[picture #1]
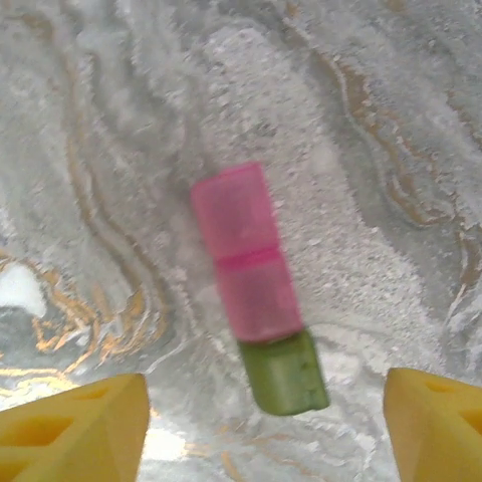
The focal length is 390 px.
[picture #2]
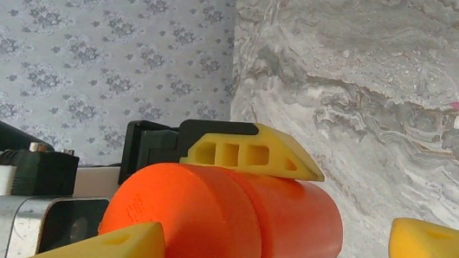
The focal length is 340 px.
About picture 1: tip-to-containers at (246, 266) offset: Left 0.7 centimeters, up 0.2 centimeters, forward 5.7 centimeters
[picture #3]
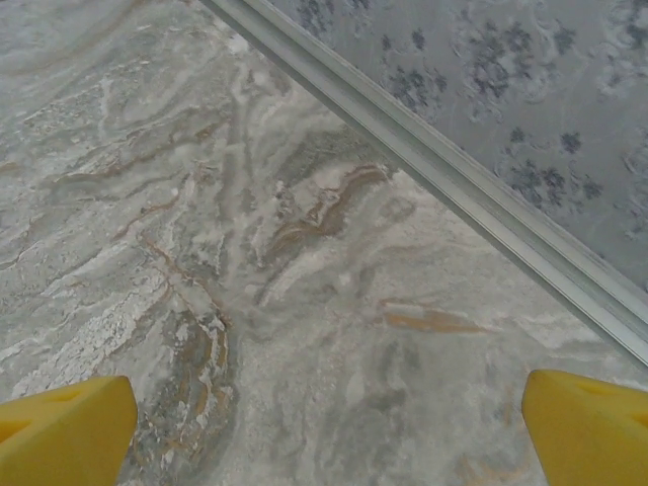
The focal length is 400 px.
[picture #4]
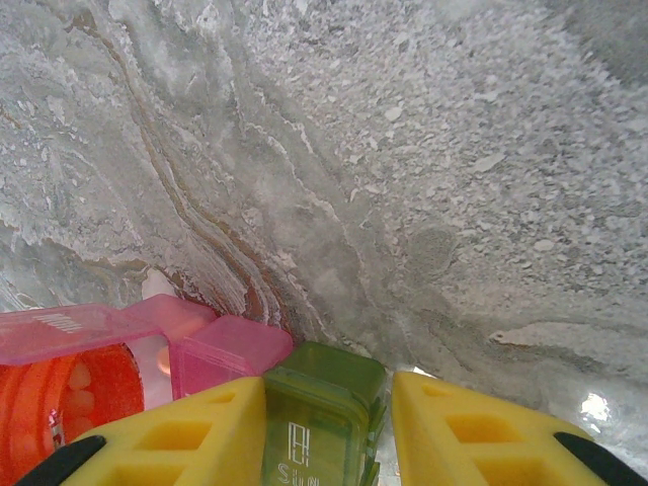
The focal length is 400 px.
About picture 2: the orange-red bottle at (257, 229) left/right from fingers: Left 0.6 centimeters
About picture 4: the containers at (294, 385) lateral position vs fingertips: Left 0.8 centimeters
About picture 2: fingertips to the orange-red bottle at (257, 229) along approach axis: 0.5 centimeters
